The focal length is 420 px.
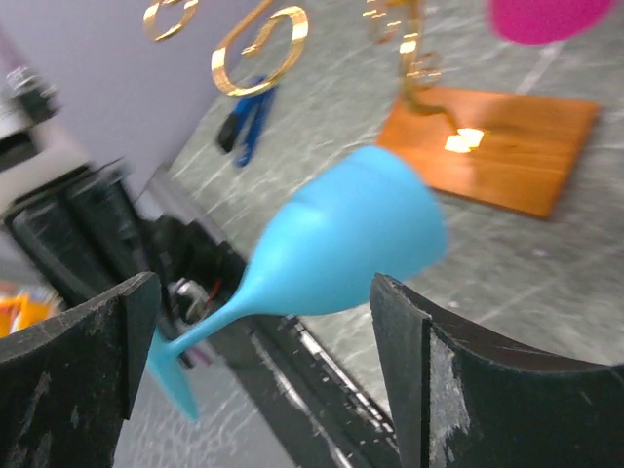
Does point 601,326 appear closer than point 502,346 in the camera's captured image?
No

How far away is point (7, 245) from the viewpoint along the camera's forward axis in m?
0.70

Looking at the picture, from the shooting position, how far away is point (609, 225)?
394 millimetres

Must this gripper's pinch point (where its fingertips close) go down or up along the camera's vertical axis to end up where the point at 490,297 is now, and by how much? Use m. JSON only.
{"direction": "down", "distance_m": 0.045}

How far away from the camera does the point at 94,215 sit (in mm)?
229

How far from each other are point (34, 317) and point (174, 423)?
1.510ft

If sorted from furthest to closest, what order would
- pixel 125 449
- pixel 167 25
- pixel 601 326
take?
pixel 167 25
pixel 125 449
pixel 601 326

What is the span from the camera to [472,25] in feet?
1.75

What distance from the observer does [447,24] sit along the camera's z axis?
1.823 feet

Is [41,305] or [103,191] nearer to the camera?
[103,191]

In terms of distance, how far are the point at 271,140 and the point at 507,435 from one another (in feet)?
2.10

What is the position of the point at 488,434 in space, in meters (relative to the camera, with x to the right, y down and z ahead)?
(0.027, 0.031, 0.067)

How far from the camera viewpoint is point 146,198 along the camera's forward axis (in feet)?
2.70

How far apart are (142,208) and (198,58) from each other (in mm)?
303

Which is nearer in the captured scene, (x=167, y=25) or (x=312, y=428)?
(x=312, y=428)

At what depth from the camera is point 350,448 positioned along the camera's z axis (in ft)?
1.49

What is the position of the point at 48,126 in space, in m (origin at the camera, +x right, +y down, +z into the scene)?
(-0.143, -0.058, 0.217)

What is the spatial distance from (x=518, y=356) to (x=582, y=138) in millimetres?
411

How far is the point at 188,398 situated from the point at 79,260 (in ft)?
0.32

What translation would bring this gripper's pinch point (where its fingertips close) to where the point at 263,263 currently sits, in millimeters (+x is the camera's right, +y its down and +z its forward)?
(-10, -2, 83)

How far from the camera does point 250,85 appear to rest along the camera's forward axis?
74.9 centimetres

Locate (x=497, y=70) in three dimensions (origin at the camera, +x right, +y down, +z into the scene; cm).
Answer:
(21.2, -18.7, 49.8)

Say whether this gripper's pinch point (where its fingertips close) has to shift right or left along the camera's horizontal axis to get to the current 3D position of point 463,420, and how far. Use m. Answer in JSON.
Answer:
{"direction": "right", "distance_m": 0.043}

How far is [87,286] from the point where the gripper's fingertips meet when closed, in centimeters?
13.7

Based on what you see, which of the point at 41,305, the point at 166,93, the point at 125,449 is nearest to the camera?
the point at 125,449

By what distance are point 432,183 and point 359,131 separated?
0.497 feet

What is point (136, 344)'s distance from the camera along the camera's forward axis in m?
0.12
